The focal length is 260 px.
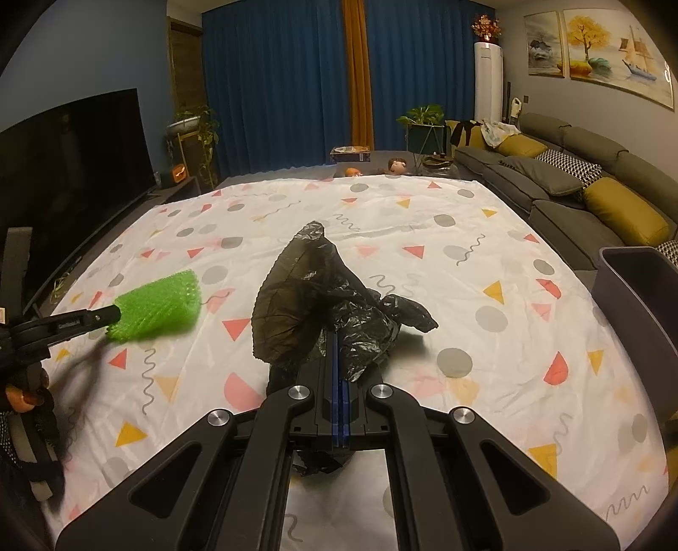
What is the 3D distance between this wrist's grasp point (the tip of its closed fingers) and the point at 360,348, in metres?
0.021

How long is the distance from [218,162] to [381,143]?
206.2 centimetres

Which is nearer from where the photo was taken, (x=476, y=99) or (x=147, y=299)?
(x=147, y=299)

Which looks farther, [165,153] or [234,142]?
[234,142]

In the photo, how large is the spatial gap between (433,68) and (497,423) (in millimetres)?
3462

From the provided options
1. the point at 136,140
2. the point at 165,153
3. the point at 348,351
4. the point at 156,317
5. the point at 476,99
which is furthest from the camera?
the point at 476,99

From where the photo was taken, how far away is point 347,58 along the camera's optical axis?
219.9 cm

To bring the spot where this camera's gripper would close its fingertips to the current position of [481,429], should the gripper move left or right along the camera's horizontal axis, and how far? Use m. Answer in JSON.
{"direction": "right", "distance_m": 0.040}

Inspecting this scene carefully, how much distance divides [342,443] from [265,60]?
11.151ft

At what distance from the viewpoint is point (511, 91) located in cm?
203.2

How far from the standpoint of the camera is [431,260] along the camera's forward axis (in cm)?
27.4

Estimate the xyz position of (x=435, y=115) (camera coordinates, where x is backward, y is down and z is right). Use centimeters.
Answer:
(-111.1, -84.3, 51.3)

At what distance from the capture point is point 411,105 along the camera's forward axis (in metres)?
2.525

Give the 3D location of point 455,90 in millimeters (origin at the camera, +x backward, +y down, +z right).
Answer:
(-2348, -2283, 1441)

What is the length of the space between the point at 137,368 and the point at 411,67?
3.412m

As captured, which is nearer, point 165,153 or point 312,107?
point 165,153

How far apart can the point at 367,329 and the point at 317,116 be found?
10.349ft

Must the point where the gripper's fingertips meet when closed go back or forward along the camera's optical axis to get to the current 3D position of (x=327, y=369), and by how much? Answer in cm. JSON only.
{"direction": "back", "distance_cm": 3.6}

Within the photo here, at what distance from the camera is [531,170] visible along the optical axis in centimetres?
134.3

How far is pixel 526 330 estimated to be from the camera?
0.610 ft

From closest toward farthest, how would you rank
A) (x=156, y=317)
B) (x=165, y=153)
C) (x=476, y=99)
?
(x=156, y=317), (x=165, y=153), (x=476, y=99)

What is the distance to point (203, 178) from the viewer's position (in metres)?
2.010

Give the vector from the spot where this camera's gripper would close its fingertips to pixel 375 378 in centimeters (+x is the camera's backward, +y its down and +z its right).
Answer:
(3.5, 0.2, 1.3)

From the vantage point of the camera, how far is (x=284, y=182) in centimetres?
49.7

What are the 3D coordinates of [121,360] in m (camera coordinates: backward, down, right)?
(-0.180, 0.081, -0.210)

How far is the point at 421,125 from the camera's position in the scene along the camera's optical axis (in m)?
1.056

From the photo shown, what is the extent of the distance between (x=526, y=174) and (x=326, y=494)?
2003 millimetres
